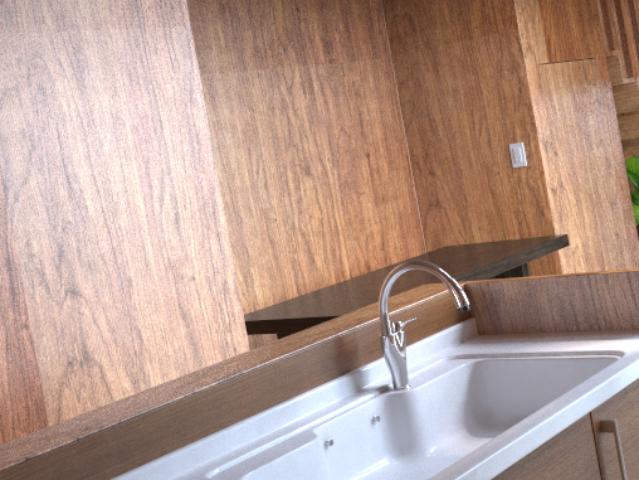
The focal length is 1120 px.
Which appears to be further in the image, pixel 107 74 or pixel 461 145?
pixel 461 145

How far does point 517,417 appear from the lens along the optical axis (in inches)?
98.6

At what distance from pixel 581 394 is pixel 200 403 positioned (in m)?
0.70

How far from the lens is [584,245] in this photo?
237 inches

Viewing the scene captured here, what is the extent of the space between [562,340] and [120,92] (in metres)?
1.38

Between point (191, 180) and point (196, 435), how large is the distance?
1.31 m

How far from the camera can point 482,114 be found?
5.93 meters

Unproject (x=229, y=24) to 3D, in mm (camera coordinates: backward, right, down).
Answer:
(-5255, -428, -1022)

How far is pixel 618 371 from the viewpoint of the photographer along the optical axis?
218 centimetres

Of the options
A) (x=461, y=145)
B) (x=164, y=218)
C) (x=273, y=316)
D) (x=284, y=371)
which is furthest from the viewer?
(x=461, y=145)

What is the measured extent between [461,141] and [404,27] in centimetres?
72

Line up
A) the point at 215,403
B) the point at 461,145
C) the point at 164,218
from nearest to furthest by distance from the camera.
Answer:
1. the point at 215,403
2. the point at 164,218
3. the point at 461,145

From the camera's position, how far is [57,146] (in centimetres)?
291

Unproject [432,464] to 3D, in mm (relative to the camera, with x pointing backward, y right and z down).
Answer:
(-2344, 234, 462)

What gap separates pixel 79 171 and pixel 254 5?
8.69ft

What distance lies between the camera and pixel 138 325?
3070 mm

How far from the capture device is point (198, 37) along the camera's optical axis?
16.7 feet

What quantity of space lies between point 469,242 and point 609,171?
0.95 metres

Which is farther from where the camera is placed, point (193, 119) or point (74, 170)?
point (193, 119)

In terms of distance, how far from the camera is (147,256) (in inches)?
123

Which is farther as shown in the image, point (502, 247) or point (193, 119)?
point (502, 247)

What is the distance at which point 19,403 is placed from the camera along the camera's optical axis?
9.08 feet

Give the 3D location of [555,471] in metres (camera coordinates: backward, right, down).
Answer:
(-2.00, 0.42, 0.41)
